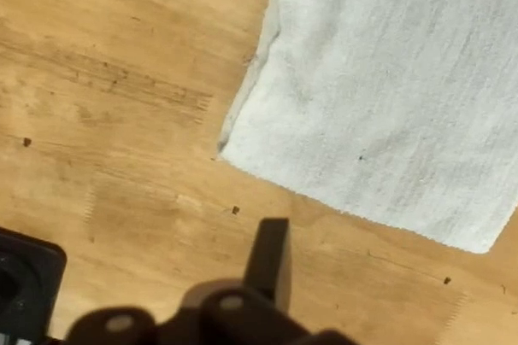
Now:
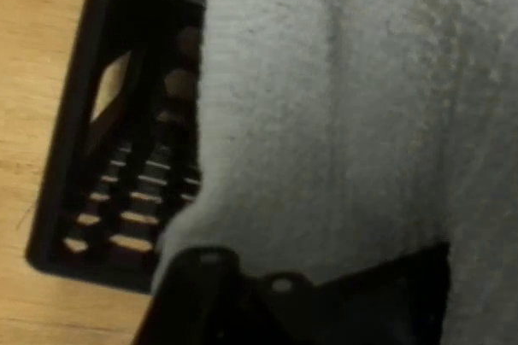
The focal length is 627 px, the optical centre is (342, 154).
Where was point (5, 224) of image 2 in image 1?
out of view
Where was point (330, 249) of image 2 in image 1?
out of view
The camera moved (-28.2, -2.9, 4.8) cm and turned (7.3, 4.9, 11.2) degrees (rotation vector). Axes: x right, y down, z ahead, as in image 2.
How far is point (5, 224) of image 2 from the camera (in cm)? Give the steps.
Same point in image 1: out of view, so can't triangulate
Depth ≈ 26.9 cm
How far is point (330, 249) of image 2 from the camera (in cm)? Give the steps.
Same point in image 1: out of view, so can't triangulate
Depth ≈ 15.1 cm
